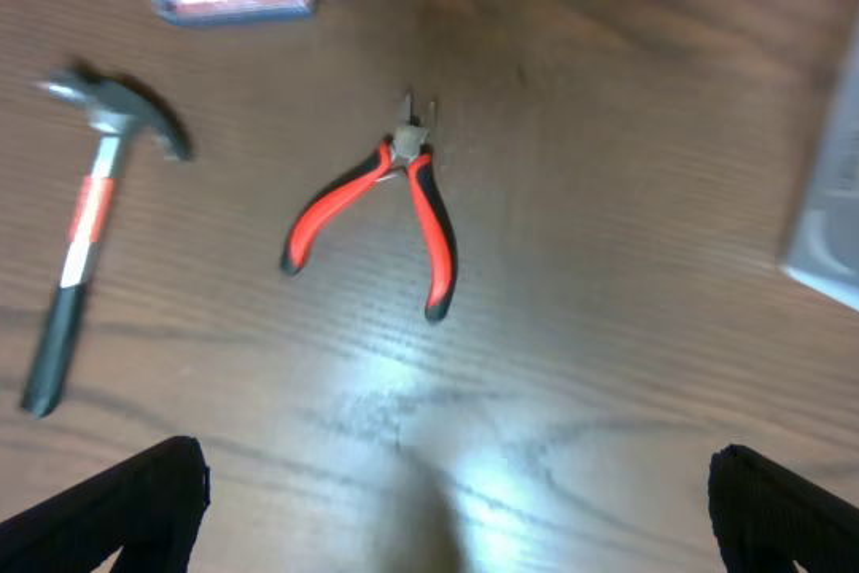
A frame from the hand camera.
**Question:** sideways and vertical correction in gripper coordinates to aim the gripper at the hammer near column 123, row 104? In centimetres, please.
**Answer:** 15.9 to the left, then 4.3 up

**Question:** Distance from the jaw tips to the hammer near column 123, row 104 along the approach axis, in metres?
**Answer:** 0.184

